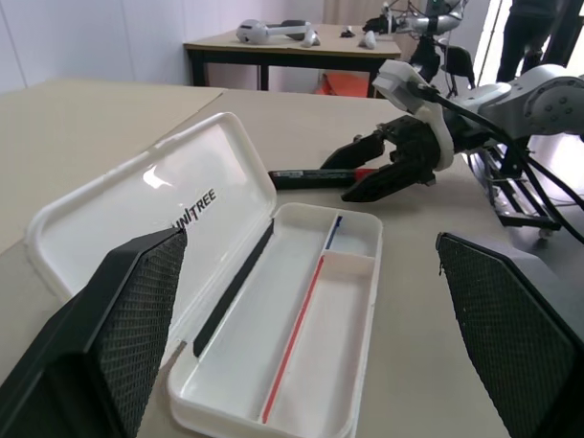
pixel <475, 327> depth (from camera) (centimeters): 8.4
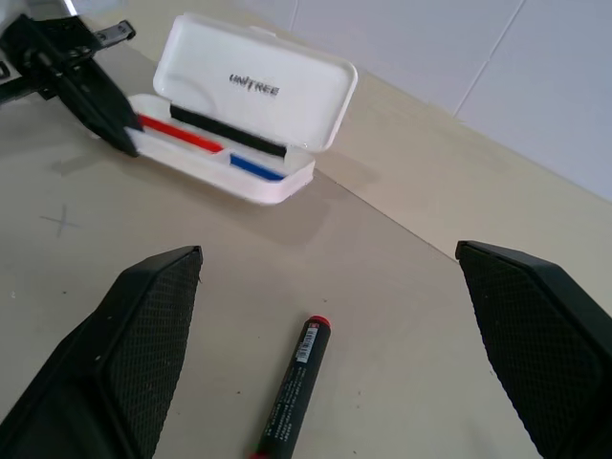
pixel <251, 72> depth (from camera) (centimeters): 32.7
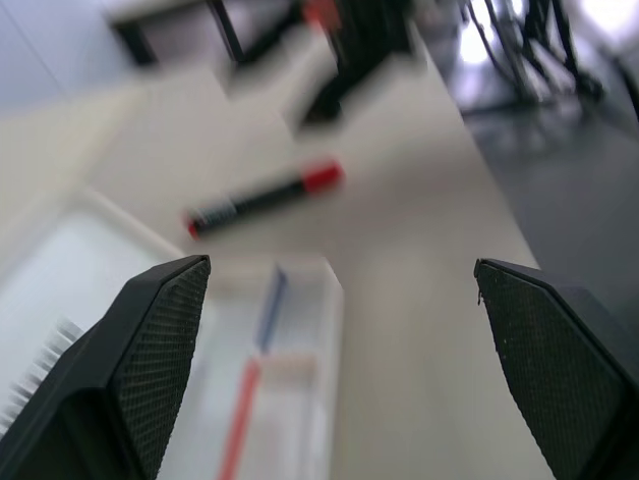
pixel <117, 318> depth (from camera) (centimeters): 6.5
